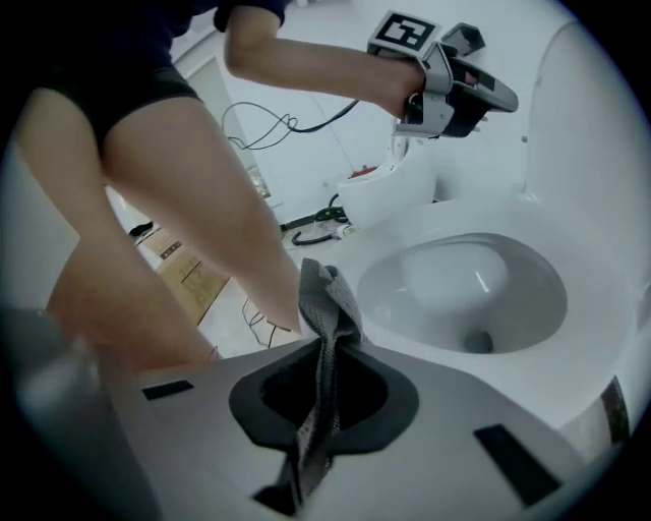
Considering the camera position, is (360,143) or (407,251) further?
(360,143)

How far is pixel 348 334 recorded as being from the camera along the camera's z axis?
0.100 meters

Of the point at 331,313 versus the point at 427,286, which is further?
the point at 427,286

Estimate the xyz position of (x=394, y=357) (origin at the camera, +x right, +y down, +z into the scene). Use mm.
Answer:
(36, 52, 73)

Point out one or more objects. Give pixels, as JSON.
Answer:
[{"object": "grey cloth", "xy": [322, 305]}]

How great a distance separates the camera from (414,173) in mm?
743

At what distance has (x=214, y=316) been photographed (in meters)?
0.856

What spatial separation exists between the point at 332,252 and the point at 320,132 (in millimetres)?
1682

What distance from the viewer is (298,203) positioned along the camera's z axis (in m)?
1.734

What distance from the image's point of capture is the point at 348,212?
3.405ft

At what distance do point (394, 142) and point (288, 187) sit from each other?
4.072 ft

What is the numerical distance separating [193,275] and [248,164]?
1384mm

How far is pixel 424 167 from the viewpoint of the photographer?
0.717 meters

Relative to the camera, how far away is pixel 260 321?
70.9 cm

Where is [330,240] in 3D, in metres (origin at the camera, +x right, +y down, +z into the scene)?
(0.017, -0.175, 1.262)

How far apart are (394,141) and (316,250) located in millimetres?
943

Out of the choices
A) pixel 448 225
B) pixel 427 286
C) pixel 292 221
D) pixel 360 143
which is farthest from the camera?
pixel 292 221

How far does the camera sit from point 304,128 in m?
1.269
